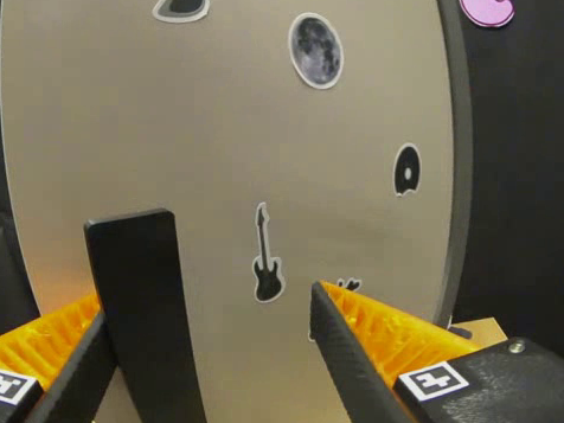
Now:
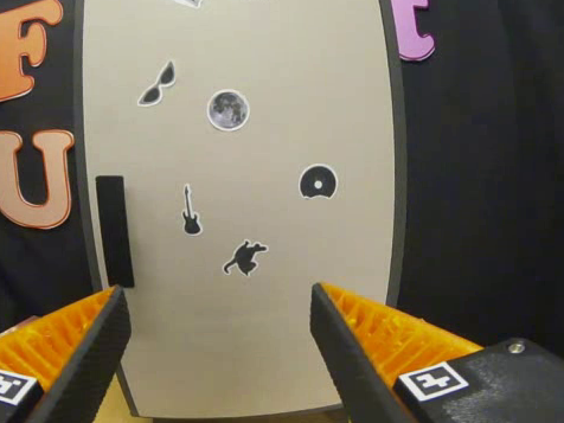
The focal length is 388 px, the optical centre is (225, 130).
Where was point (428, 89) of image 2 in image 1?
[504, 57]
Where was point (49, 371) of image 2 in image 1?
on the gripper
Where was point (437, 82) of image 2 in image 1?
[515, 49]
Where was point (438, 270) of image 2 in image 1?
[526, 269]
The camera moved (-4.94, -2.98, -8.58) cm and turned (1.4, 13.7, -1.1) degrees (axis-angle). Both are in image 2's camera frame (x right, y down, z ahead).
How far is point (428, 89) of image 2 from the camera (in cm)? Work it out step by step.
In image 1: (504, 57)
Lens distortion: too large to triangulate
Depth by eye ~ 88.5 cm
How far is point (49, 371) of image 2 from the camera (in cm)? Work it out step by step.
In image 1: it moves with the camera, so can't triangulate
Depth by eye ~ 8.1 cm
